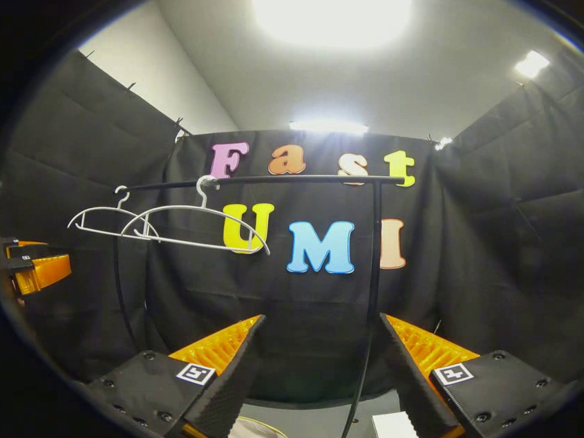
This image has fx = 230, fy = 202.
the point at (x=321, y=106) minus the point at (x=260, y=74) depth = 1.6 ft
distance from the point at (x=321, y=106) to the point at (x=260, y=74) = 3.1 ft
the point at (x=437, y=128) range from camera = 7.8 ft
